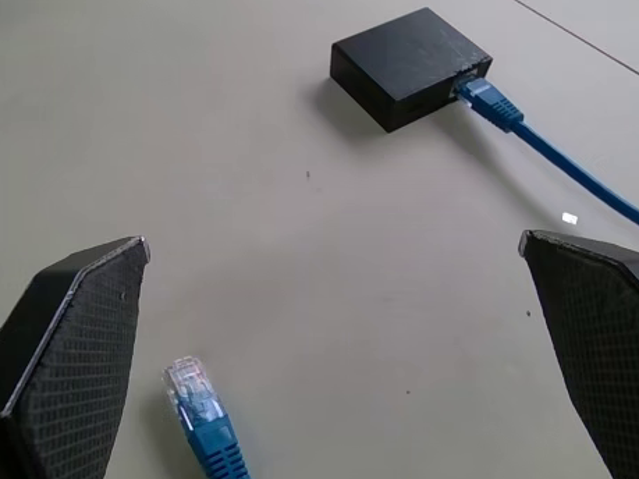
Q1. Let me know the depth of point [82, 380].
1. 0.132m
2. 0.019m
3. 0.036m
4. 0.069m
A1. 4

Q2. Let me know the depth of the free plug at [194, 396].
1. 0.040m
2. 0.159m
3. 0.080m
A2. 2

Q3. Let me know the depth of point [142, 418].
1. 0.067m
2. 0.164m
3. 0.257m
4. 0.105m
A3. 2

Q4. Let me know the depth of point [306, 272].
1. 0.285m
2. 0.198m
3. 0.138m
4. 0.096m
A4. 2

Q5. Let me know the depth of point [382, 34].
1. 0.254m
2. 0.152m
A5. 1

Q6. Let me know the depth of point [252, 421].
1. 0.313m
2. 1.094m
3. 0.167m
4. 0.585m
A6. 3

